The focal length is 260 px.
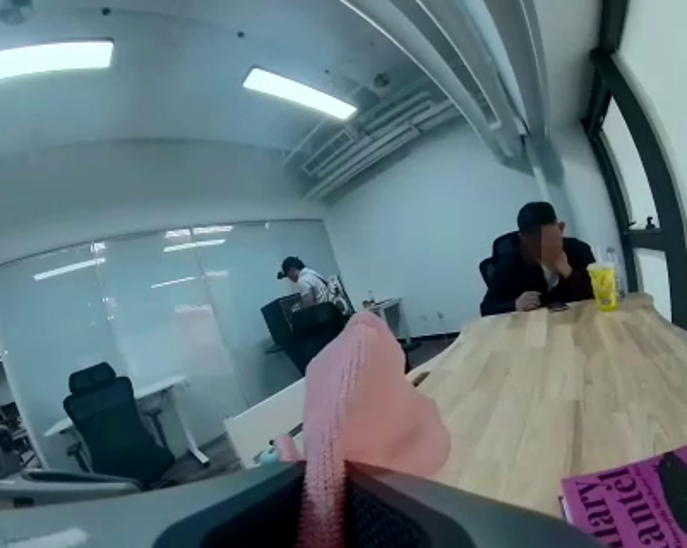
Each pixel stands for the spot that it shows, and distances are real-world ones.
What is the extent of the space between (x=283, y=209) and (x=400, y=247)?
1849 millimetres

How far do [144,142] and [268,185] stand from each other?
5.885 ft

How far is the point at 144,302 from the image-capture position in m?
2.24

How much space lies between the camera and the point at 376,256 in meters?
4.15

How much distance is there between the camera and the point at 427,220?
11.666 feet

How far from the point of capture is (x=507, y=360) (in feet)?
1.96

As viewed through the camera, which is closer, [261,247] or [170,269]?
[170,269]

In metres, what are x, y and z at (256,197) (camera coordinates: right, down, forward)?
(-1.236, -1.133, 3.642)

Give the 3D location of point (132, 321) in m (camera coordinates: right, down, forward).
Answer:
(-2.112, 0.377, 2.090)

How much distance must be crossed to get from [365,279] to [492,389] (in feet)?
12.56

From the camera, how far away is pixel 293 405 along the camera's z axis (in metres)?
0.59

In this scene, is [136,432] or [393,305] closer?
[136,432]

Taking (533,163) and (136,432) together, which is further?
(533,163)

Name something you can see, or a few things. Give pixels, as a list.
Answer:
- cloth (353, 399)

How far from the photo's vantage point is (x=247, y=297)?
10.278ft

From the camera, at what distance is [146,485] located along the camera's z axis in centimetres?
89.6

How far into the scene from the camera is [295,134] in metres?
3.56

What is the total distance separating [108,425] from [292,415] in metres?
1.72
